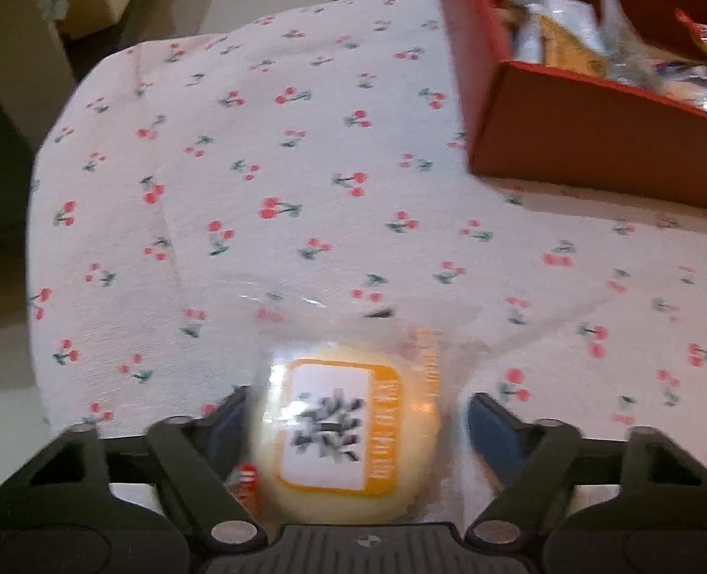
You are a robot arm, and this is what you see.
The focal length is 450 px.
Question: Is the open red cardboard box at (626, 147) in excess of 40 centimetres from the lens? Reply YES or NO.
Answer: NO

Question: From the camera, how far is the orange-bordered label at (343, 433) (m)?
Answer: 0.116 metres

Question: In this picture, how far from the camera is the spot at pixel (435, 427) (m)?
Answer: 0.121 metres

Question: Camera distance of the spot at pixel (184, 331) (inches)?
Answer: 6.6 inches

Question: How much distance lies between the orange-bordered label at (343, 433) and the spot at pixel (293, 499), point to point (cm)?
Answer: 2.3 centimetres

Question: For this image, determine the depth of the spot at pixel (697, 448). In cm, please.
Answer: 14.9 centimetres

